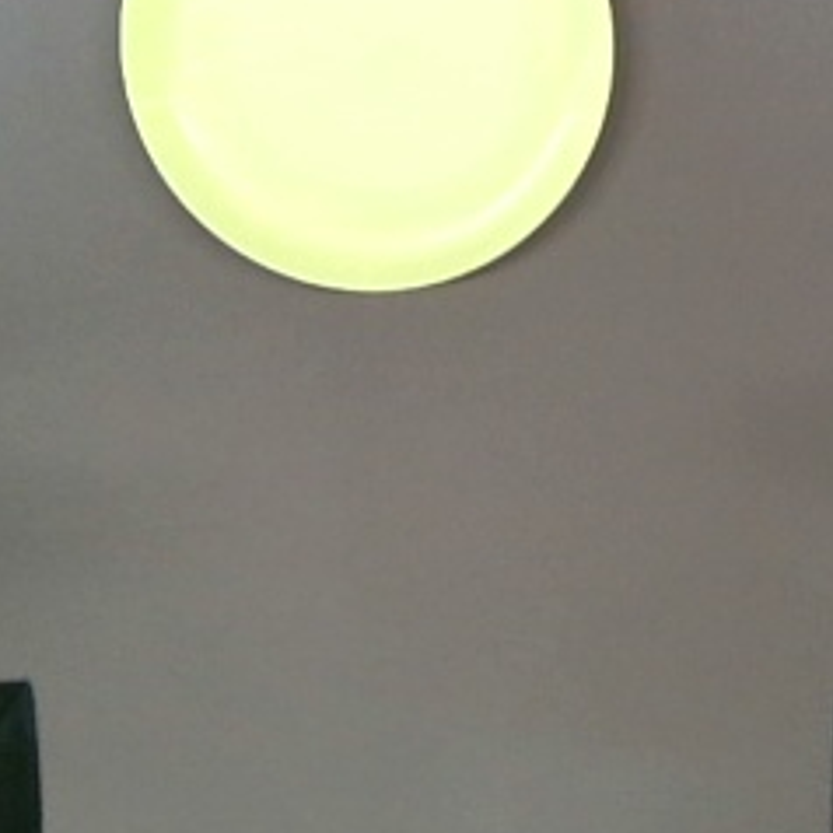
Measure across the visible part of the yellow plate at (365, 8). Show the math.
Real size ≈ 18.5 cm
Opposite edges: (124, 42), (610, 42)
Apparent size = 610 − 124 = 486 px
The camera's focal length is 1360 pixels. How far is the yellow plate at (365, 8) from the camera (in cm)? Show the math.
Distance from the camera = focal length × real size / apparent size = 1360 × 18.5 / 486 = 51.8 cm
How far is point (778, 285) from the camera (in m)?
0.54
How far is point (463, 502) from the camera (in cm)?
56.2
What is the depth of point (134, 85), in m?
0.52
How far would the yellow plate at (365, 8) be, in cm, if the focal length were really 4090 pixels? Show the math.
Distance from the camera = focal length × real size / apparent size = 4090 × 18.5 / 486 = 155.7 cm
